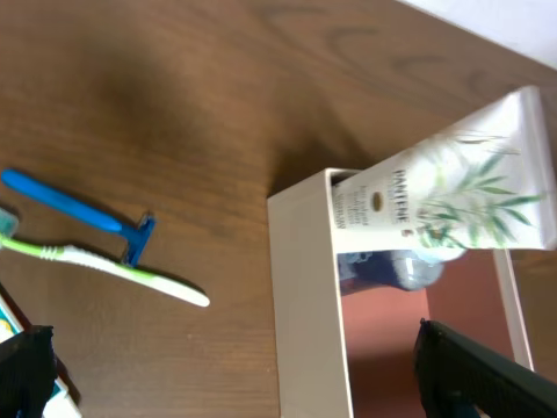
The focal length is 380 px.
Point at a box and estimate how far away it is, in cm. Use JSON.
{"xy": [377, 315], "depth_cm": 37.2}
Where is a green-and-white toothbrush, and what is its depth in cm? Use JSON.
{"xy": [70, 254], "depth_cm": 27.0}
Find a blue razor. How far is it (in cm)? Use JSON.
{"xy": [19, 181], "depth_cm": 26.6}
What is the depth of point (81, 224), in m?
0.29
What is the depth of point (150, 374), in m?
0.28
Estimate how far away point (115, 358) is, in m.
0.28
